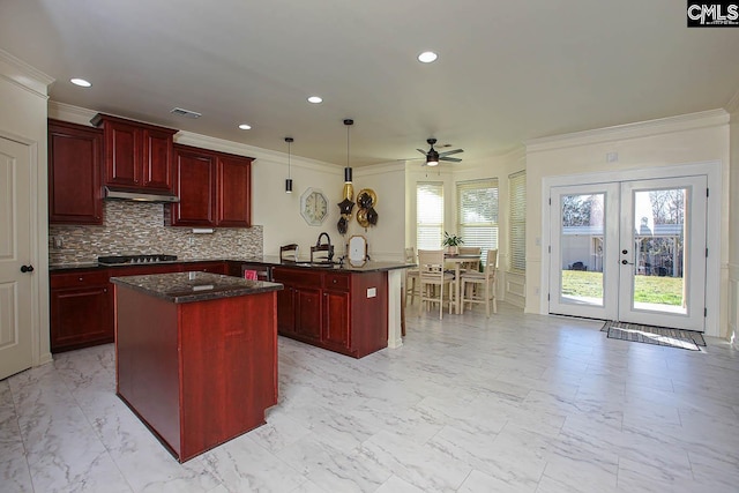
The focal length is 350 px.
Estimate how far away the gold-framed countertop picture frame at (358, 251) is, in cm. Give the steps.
Edges: (357, 235), (357, 267)
Real size ≈ 38.4 cm
Size in the image = 267 - 235 = 32 px
Distance = focal length × real size / size in the image = 350 × 38.4 / 32 = 420.0 cm
